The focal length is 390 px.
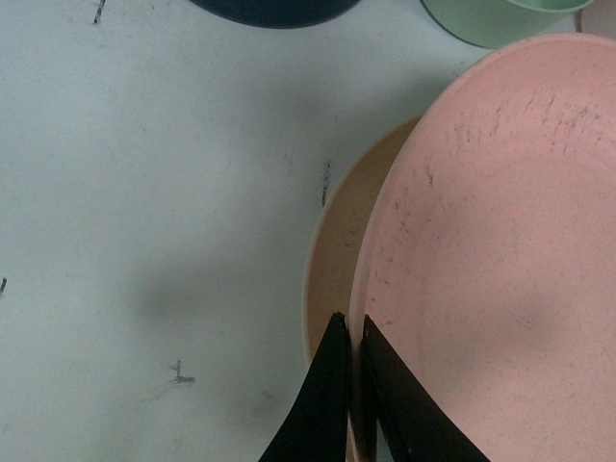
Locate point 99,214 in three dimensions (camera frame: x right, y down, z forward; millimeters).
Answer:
(-99, -11, 182)

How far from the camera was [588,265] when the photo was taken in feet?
0.520

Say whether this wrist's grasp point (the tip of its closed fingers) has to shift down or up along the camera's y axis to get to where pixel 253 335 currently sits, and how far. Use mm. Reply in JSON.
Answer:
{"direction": "down", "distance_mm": 26}

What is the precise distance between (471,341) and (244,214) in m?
0.119

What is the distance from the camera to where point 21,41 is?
0.194m

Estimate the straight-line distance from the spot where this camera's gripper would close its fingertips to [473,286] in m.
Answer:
0.063

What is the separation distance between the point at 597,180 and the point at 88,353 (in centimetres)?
23.8

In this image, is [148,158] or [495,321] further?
[148,158]

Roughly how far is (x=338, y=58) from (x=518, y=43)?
124mm

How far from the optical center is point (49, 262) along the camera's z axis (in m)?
0.172

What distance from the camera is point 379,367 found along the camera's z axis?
79 millimetres

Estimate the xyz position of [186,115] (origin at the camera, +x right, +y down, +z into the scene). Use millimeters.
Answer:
(-64, -64, 202)

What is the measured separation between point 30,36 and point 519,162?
24.3cm

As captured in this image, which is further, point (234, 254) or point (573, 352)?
point (234, 254)

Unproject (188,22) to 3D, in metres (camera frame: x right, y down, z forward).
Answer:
(-0.068, -0.121, 0.216)

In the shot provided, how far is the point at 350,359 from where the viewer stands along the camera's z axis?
0.278 ft

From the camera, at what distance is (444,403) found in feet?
0.424

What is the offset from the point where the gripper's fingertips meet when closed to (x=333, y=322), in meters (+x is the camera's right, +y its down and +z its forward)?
(-0.003, 0.000, -0.008)

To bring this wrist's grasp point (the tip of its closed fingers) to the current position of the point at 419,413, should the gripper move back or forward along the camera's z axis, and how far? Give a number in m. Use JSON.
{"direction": "back", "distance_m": 0.034}

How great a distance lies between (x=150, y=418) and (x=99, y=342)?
4.0 cm

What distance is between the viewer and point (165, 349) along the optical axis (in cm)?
17.4

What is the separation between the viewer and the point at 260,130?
20.9 centimetres

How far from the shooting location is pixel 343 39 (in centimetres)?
23.4

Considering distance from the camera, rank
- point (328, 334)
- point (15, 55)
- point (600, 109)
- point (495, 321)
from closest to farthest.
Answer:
point (328, 334), point (495, 321), point (600, 109), point (15, 55)

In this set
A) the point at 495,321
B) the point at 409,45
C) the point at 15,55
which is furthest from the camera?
the point at 409,45
